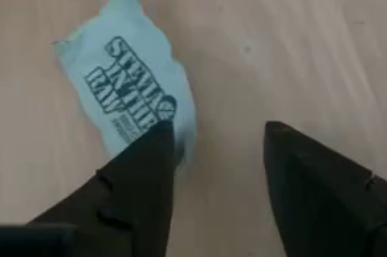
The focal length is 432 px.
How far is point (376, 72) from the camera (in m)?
0.11
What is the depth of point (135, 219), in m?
0.06
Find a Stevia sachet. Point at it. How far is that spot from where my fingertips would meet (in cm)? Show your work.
Where the fingertips would meet: at (218, 140), depth ≈ 10.9 cm
Stevia sachet: at (129, 92), depth ≈ 12.7 cm
Ahead = object depth − fingertip depth = 12.7 − 10.9 = 1.8 cm
Right of the fingertips ≈ -2.4 cm
Down from the fingertips ≈ -1.1 cm
Distance = √(ahead² + right² + down²) = √(1.8² + (-2.4)² + (-1.1)²) = 3.2 cm
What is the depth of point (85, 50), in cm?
13.6
